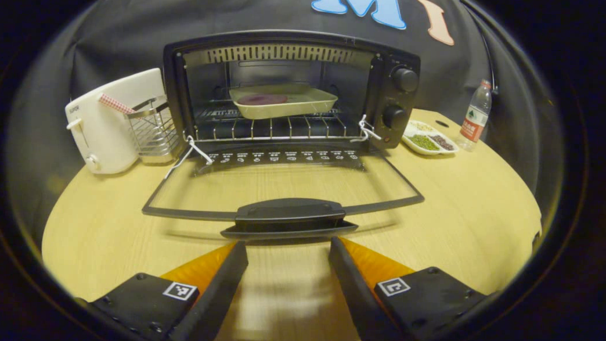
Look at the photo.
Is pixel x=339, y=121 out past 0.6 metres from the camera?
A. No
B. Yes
A. No

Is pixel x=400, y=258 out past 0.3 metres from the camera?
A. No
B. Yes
A. No

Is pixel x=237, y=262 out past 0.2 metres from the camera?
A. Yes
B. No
B. No

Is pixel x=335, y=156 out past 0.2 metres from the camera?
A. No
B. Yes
B. Yes

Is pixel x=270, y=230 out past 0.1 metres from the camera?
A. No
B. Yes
B. Yes

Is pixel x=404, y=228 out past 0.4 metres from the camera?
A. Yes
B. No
B. No

